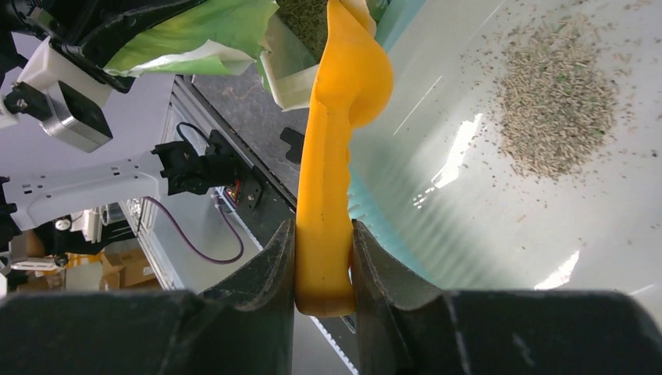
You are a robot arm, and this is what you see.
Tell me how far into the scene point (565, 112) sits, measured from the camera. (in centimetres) about 29.3 centimetres
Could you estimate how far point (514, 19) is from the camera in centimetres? about 32.4 centimetres
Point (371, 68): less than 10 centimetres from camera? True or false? false
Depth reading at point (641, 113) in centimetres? about 27.3 centimetres
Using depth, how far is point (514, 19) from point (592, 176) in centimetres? about 16.5 centimetres
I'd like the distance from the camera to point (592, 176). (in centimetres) about 29.9 centimetres
